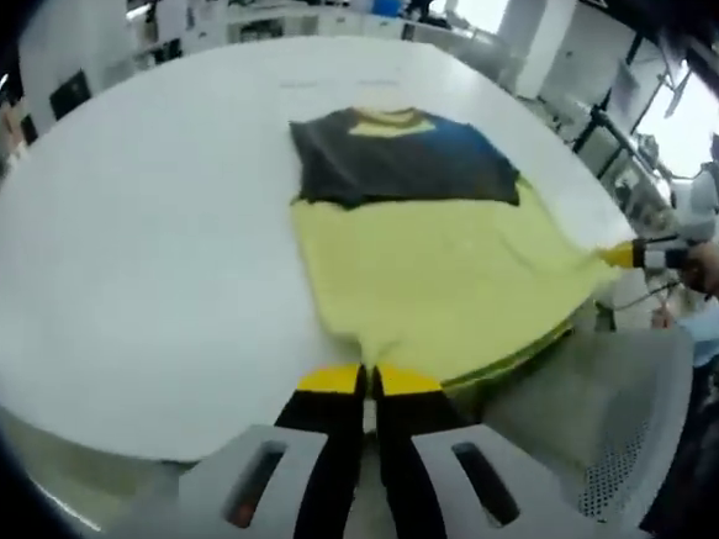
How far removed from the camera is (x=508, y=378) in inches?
7.34

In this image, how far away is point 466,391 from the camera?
0.183 meters

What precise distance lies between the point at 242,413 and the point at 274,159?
0.915ft

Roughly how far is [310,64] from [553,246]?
65.2cm

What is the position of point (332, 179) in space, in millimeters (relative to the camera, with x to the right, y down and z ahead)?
(-31, -100, 279)

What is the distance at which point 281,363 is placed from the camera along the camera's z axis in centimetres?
18.5

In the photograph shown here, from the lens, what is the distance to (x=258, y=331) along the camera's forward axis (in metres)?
0.195

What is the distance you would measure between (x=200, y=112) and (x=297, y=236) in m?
0.357

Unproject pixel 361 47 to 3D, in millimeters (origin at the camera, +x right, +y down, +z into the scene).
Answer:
(2, -749, 652)

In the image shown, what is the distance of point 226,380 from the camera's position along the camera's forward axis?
17.1 cm

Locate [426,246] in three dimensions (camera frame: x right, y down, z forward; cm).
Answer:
(6.6, -2.3, 25.3)

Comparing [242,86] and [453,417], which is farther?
[242,86]

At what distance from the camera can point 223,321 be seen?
0.194 meters

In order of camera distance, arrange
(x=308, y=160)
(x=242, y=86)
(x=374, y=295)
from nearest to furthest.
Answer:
(x=374, y=295) → (x=308, y=160) → (x=242, y=86)

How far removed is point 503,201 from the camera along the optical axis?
1.014 ft

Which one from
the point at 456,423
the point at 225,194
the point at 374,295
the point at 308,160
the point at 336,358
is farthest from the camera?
the point at 308,160

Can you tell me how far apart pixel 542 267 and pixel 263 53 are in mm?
875

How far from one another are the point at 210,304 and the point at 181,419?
10.5 cm

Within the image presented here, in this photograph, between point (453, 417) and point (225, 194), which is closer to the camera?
point (453, 417)

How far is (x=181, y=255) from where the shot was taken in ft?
0.707

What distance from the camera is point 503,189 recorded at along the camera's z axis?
0.322 m

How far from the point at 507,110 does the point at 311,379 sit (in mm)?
763

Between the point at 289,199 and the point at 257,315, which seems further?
the point at 289,199
